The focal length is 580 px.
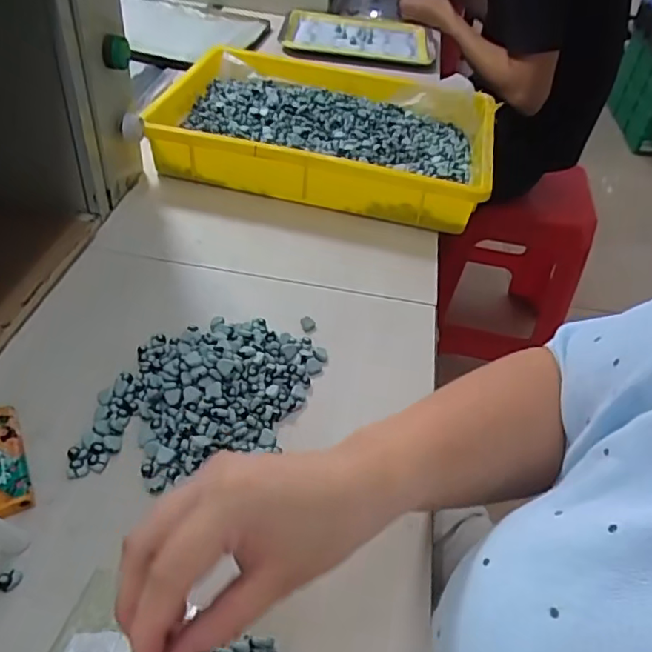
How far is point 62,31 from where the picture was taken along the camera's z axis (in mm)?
457

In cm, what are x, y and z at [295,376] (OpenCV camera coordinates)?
(-2.3, 3.8, 44.0)

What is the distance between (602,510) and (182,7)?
1123 millimetres

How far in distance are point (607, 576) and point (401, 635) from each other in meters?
0.155

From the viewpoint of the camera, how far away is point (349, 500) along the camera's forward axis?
258mm

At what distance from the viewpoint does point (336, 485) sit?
0.848 feet

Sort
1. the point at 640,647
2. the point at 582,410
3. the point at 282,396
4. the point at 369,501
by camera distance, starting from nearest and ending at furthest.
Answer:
the point at 640,647, the point at 369,501, the point at 582,410, the point at 282,396

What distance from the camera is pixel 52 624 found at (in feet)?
1.018

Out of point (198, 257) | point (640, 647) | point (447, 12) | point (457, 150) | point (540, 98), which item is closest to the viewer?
point (640, 647)

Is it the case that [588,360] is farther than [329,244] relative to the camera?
No

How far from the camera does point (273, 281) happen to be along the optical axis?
0.535 m

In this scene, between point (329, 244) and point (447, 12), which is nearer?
point (329, 244)

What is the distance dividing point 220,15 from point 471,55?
1.531 ft

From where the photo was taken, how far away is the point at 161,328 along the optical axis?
0.477 m

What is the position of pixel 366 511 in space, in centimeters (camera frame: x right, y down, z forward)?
(1.8, 8.5, 26.4)

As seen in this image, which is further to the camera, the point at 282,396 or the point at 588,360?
the point at 282,396

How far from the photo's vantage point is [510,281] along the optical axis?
5.717 feet

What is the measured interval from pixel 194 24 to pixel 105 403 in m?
0.909

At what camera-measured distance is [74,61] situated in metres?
0.479

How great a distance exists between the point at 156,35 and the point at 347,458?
3.527ft

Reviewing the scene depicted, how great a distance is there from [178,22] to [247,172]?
65.0 cm

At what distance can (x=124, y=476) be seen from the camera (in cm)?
37.5

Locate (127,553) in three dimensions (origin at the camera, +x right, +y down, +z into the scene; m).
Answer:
(-0.081, 0.092, 0.234)
